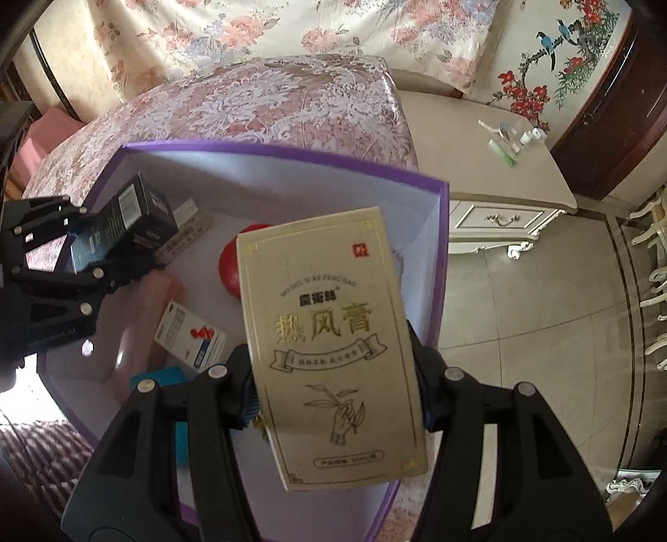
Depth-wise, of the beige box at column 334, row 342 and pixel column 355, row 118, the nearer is the beige box at column 334, row 342.
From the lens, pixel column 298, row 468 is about 63 mm away.
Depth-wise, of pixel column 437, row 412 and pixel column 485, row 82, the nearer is pixel column 437, row 412.
